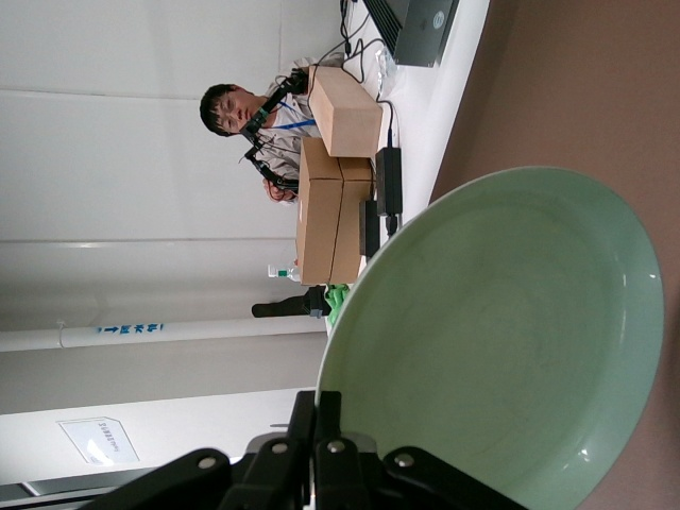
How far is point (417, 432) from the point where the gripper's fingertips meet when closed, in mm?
49

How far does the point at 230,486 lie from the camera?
0.107 m

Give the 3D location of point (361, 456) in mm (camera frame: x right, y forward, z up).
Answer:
(6, 122, -59)

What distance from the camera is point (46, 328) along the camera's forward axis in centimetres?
243.9

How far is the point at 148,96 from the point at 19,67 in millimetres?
474

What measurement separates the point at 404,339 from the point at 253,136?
158.7cm

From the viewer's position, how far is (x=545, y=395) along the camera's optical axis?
0.200 meters

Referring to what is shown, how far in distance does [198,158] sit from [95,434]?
163.5cm

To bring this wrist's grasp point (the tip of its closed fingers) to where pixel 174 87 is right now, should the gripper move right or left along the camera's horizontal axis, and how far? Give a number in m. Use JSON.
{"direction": "left", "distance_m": 0.733}

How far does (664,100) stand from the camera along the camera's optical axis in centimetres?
22.2

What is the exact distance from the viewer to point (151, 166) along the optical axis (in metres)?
1.985

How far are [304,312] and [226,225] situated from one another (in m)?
0.719

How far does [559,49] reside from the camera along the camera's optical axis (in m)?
0.299

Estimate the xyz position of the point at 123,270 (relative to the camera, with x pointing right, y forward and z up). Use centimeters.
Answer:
(-124.4, 231.9, -6.1)

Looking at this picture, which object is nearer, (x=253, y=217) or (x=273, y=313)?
(x=253, y=217)

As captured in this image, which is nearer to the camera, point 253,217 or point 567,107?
point 567,107

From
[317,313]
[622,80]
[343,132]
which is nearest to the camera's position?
[622,80]

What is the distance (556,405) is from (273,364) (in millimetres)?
2299

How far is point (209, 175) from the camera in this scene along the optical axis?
6.799 feet

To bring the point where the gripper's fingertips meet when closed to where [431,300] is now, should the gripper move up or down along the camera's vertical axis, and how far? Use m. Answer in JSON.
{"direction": "up", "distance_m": 0.046}

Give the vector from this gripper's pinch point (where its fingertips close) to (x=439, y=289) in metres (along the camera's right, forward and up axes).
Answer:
(0.049, 0.003, 0.050)

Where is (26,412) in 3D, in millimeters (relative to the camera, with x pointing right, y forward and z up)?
(-1599, 2059, -772)

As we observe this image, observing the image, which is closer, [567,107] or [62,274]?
[567,107]

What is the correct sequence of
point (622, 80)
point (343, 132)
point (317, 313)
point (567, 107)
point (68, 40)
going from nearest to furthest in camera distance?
point (622, 80) < point (567, 107) < point (343, 132) < point (317, 313) < point (68, 40)

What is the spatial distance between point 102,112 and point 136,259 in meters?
0.825

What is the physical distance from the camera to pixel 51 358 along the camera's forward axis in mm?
2250

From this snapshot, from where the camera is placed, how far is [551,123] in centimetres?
30.8
